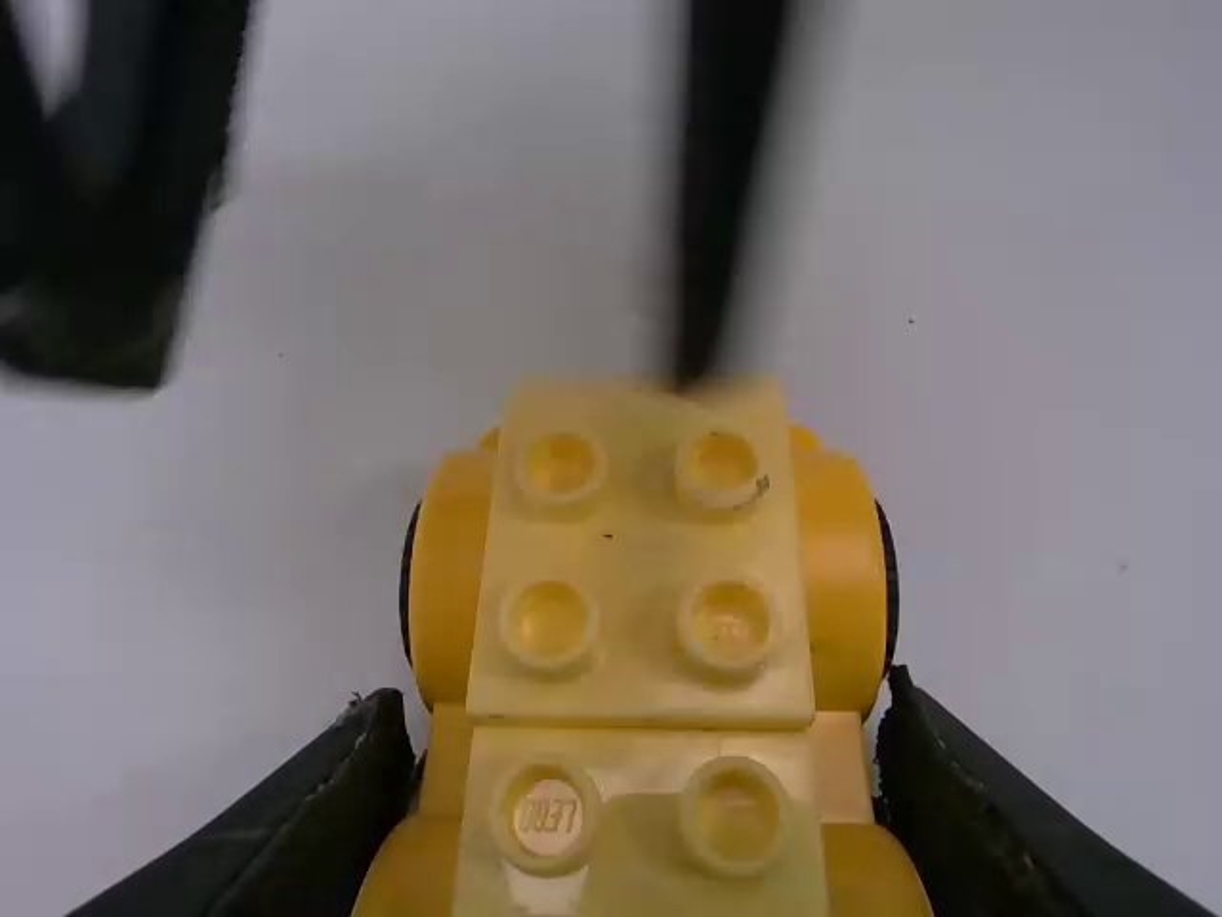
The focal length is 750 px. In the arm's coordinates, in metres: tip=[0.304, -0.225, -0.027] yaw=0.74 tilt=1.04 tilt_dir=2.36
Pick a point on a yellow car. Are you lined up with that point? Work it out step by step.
Yellow car: at (638, 553)
Where the gripper would land if lowered vertically: (631, 736)
Gap right in the image ~ 0.004 m
Gap up in the image ~ 0.010 m
Image right, in the arm's axes = (cos(yaw), sin(yaw)) = (cos(0.74), sin(0.74)) = (0.738, 0.674)
Image up, in the arm's axes = (-sin(yaw), cos(yaw)) = (-0.674, 0.738)
Move = gap right * image right + gap up * image up = 0.004 * (0.738, 0.674) + 0.010 * (-0.674, 0.738) = (-0.004, 0.010) m
Target = tip + move = (0.304, -0.225) + (-0.004, 0.010) = (0.300, -0.215) m
Length of the move = sqrt((-0.004)**2 + 0.010**2) = 0.011 m
Lined up (within 0.02 m)? 0.011 < 0.02, so yes
